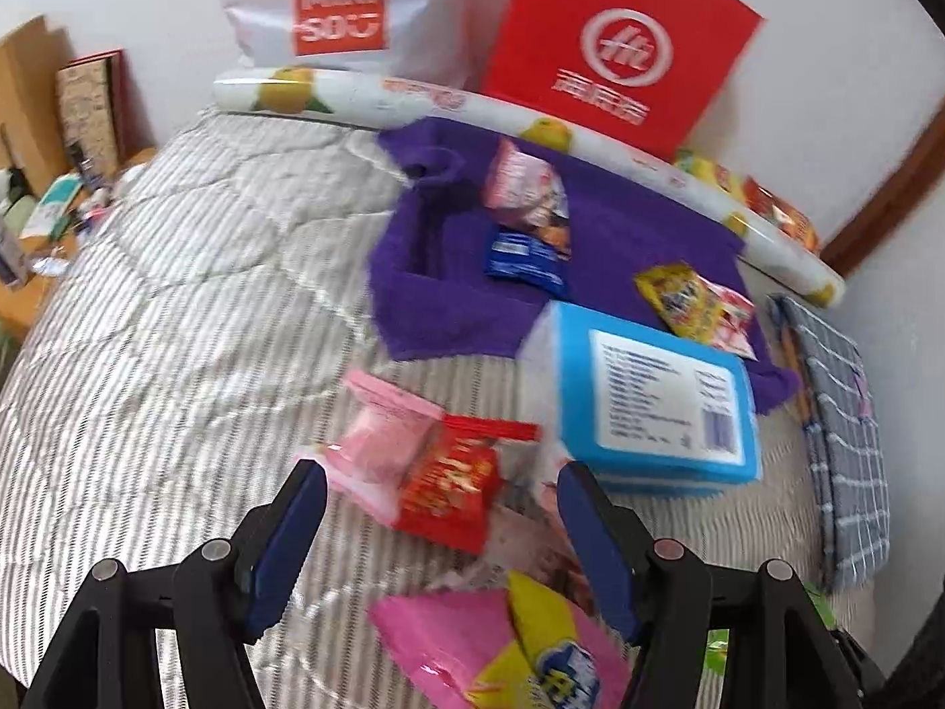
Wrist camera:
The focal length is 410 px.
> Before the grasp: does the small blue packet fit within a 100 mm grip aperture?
yes
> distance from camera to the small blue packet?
283 mm
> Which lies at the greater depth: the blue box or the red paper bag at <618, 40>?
the red paper bag
